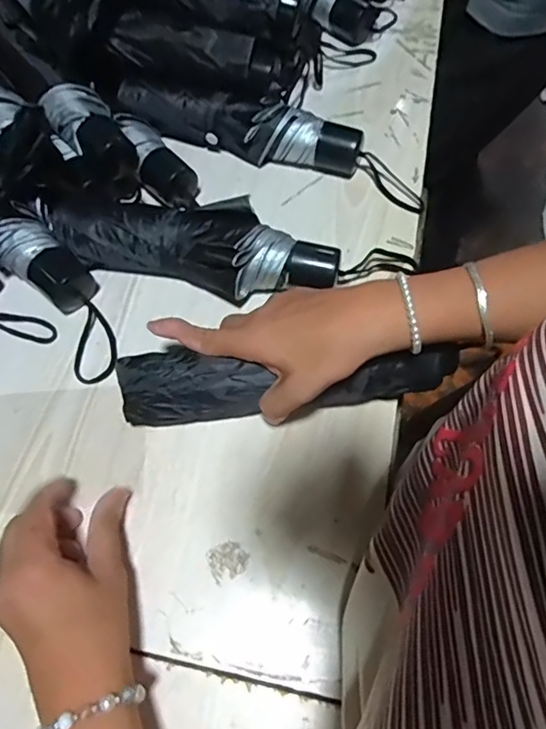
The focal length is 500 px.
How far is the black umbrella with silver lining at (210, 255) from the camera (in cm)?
42.2
